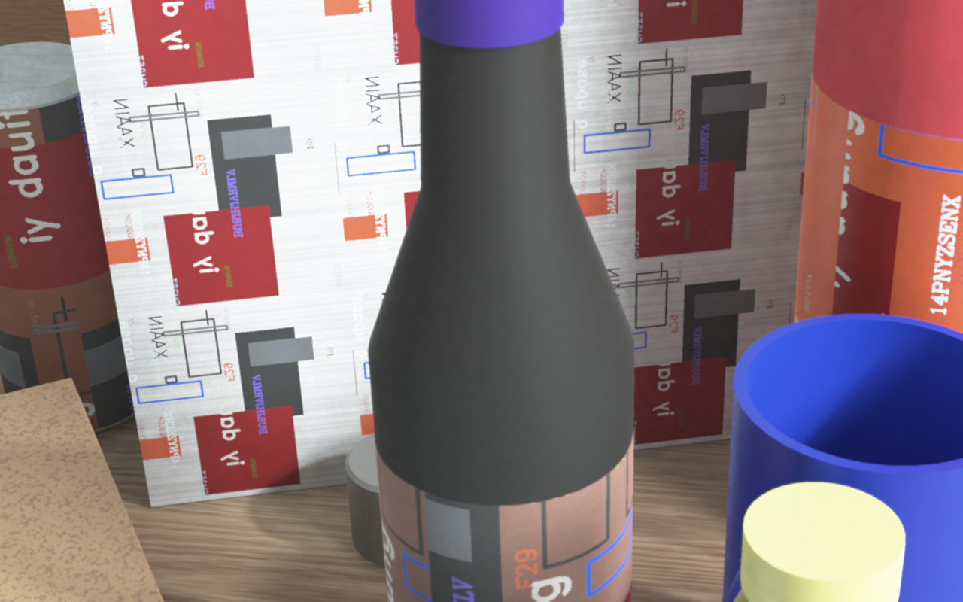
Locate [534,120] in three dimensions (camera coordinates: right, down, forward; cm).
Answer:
(1.1, -3.6, 32.1)

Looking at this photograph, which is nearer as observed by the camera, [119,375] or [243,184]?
[243,184]

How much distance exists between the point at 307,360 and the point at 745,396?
18.3 centimetres

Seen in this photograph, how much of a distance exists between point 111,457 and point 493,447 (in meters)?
0.27

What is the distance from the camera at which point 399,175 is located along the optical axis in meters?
0.49

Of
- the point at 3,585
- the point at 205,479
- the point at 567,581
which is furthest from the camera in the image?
the point at 205,479

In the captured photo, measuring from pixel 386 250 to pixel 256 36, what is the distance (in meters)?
0.08

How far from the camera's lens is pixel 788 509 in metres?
0.31

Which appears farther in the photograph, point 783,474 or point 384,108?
point 384,108

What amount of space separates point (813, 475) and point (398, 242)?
0.604 feet

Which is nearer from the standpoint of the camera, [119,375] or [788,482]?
[788,482]

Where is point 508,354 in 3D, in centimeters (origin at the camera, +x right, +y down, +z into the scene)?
(0.6, 1.1, 33.4)

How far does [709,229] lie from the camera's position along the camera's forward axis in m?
0.52

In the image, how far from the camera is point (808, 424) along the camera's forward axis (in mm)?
426

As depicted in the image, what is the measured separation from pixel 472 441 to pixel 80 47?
0.19 meters

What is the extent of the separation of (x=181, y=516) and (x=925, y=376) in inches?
9.96

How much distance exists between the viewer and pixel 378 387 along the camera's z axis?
353 mm

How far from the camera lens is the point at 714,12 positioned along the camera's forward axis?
483mm

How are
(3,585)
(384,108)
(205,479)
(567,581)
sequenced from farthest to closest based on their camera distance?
(205,479), (384,108), (3,585), (567,581)

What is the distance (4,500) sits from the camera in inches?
17.85

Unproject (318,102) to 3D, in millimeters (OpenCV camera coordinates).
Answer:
(-48, -59, 479)

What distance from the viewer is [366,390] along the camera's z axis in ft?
1.74

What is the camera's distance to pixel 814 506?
31.1 centimetres
